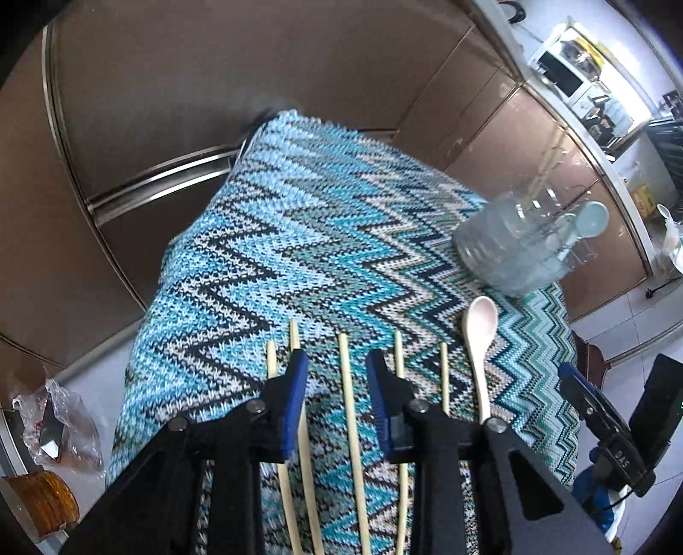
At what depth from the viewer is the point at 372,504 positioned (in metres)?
0.13

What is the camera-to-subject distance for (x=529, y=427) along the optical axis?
21.0 cm

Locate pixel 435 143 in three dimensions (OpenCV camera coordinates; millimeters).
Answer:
(296, -439, 672)

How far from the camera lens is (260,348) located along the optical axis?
0.16 metres

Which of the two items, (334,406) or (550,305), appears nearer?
(334,406)

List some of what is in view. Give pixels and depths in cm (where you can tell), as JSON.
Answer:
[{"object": "zigzag cloth", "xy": [299, 239], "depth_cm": 20.1}, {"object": "pale pink spoon", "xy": [480, 337], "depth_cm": 21.7}, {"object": "plastic bag", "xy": [60, 423]}]

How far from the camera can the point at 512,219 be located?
0.20 m

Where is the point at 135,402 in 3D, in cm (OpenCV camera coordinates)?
(-12.0, 6.8, 10.9)

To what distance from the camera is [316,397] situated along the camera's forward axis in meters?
0.16

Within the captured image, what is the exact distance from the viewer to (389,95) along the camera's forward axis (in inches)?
14.10

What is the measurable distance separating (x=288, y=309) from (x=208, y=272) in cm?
6.1

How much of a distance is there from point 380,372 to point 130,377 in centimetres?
14.9

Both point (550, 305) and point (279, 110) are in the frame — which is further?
point (550, 305)

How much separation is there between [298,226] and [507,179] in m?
1.00

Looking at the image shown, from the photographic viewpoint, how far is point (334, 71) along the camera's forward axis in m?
0.25

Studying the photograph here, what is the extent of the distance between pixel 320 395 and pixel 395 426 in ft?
0.30

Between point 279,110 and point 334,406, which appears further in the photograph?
point 279,110

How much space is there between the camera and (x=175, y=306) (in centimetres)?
14.4
